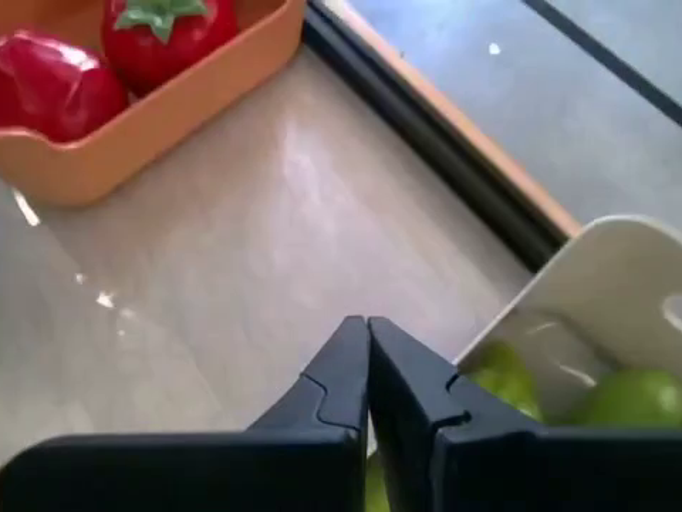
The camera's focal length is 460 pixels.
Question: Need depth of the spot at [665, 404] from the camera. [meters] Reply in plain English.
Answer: The camera sees the spot at [665, 404] at a depth of 0.172m.

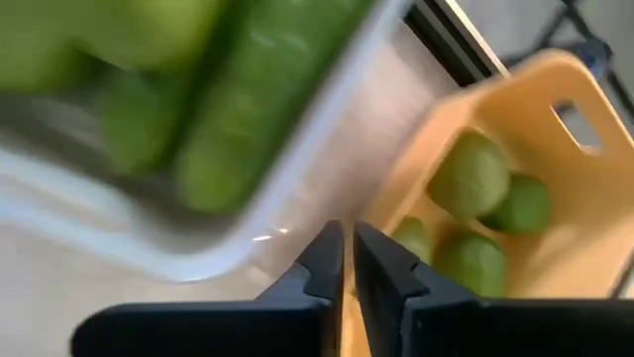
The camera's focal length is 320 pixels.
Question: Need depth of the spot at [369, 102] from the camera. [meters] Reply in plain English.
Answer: The camera sees the spot at [369, 102] at a depth of 0.216m.

